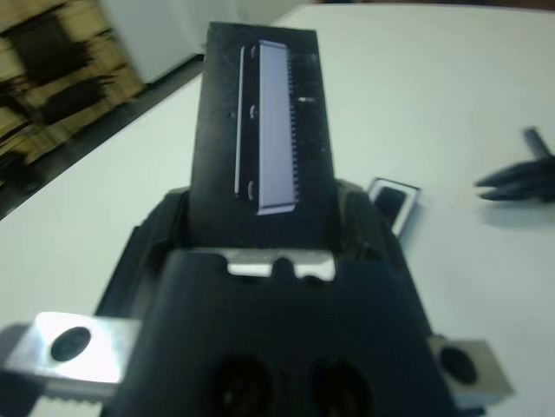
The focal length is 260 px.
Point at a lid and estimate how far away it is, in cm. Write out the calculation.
Location: (264, 130)
Endpoints: (196, 134), (329, 139)
Apparent span = √((329 - 196)² + (139 - 134)²) = 133 px
True span ≈ 5.4 cm
Depth = focal length · true span / apparent span = 260 · 5.4 / 133 = 10.6 cm
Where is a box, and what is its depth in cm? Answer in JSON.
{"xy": [394, 201], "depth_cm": 26.8}
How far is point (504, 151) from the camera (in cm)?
30.0
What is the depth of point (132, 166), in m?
0.461
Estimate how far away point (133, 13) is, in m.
2.027
